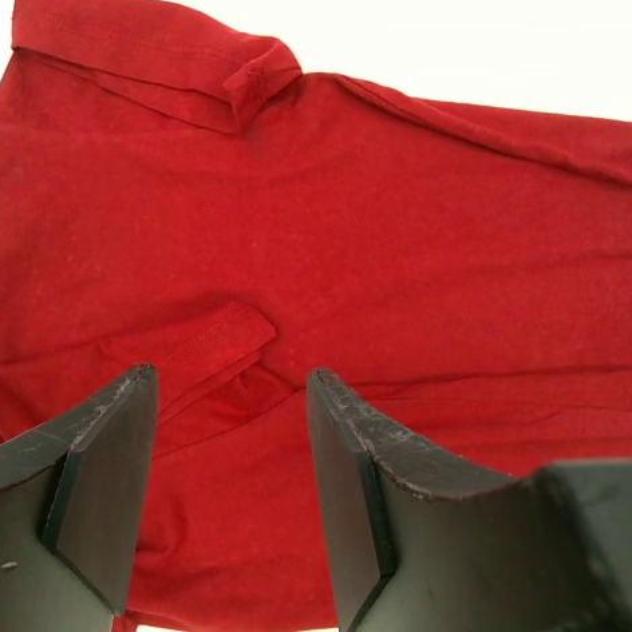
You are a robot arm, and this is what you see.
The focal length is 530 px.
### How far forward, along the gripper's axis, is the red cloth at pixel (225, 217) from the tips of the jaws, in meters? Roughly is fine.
0.17

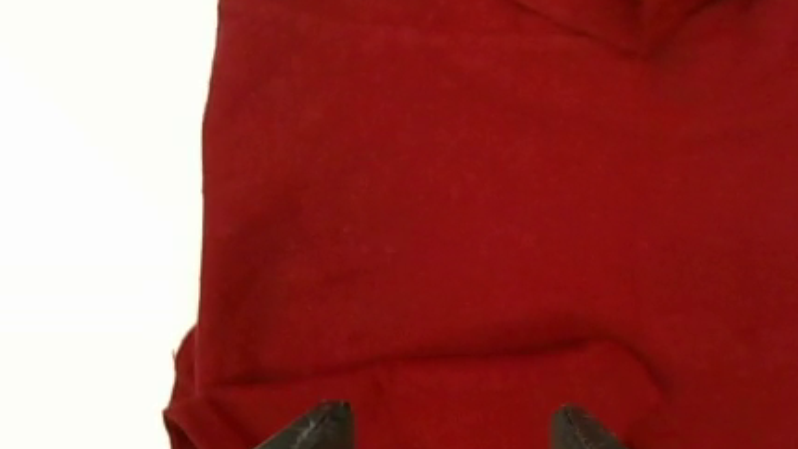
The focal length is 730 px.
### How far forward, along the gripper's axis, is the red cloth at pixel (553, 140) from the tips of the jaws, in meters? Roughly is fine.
0.14

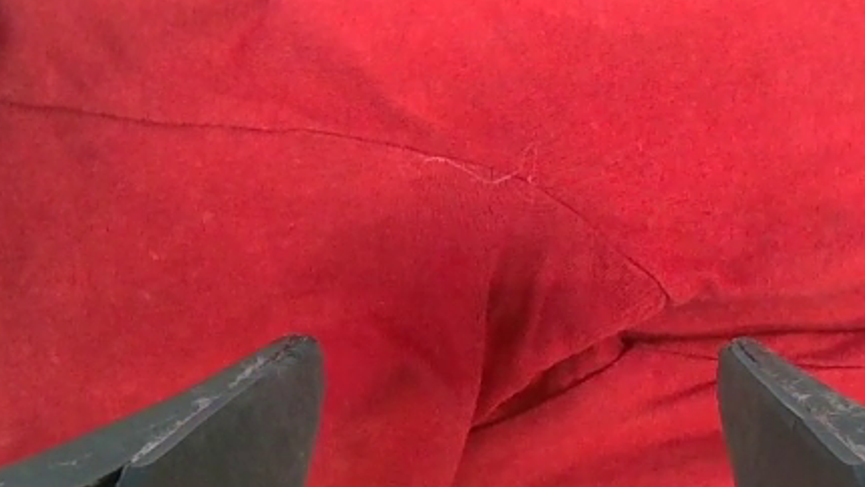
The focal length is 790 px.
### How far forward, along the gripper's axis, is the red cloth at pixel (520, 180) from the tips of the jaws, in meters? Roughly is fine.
0.06

